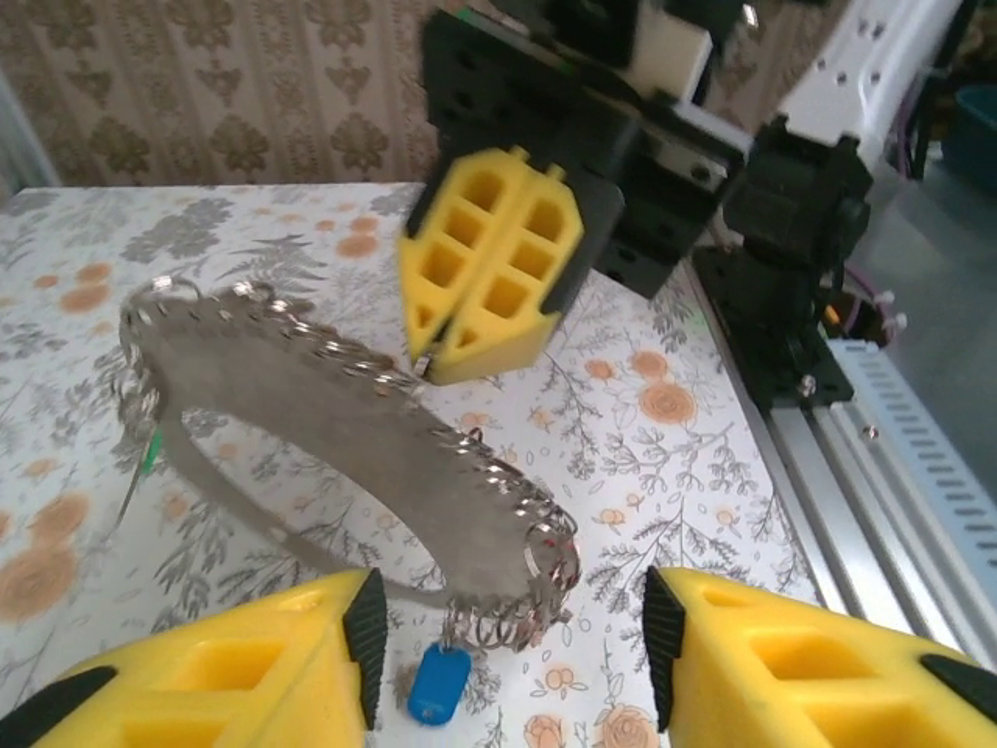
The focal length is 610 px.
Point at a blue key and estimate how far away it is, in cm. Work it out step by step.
Location: (444, 670)
Edges: (417, 676), (461, 694)
Span in pixels = √((461 − 417)² + (694 − 676)²) = 48 px
Physical span ≈ 2.2 cm
Distance from the camera = focal length × physical span ÷ span in pixels = 610 × 2.2 ÷ 48 = 28.0 cm
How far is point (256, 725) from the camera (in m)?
0.06
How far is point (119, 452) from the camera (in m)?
0.40
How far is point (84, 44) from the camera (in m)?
0.64
